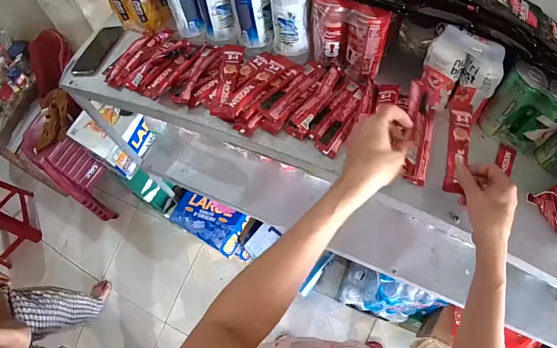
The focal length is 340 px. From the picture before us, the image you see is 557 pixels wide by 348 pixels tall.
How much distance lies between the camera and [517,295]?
75.9cm

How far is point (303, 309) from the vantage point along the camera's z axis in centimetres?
127.3

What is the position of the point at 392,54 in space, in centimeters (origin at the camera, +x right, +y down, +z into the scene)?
(20.3, -23.1, 58.1)

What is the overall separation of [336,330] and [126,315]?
3.267 feet

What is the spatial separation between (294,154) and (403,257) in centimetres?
51.3

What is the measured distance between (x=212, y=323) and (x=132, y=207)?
1408 mm

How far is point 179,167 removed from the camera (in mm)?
975

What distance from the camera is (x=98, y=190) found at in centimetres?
154.1

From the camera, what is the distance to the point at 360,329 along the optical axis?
1253mm

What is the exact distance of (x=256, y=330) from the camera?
1.070 feet

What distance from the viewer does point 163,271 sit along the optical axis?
146.5cm

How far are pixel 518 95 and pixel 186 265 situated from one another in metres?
1.379

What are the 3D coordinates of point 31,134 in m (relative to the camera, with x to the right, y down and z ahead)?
(-1.049, -0.232, 1.171)

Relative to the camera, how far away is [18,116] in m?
1.205

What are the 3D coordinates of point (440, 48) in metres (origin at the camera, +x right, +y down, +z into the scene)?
(0.213, -0.183, 0.408)

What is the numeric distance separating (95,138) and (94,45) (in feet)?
1.076

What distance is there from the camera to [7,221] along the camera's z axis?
5.045ft
